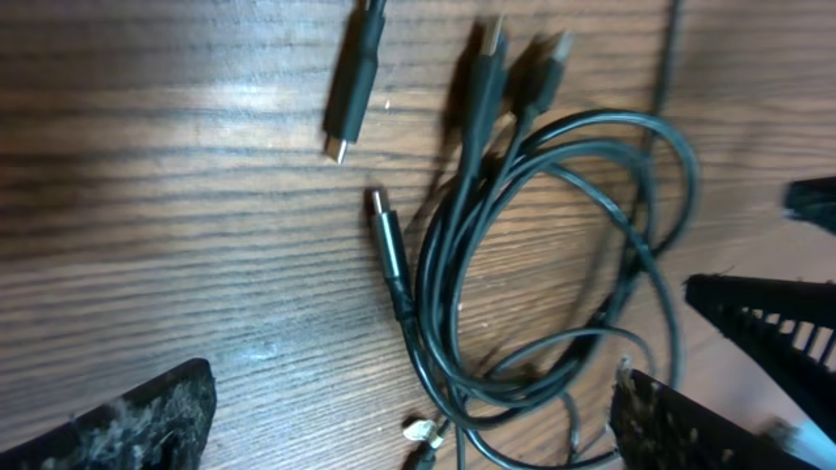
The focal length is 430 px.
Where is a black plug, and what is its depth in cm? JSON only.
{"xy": [355, 73], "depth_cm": 11.9}
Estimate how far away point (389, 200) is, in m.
0.144
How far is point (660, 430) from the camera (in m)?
0.077
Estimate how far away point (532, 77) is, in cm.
14.8
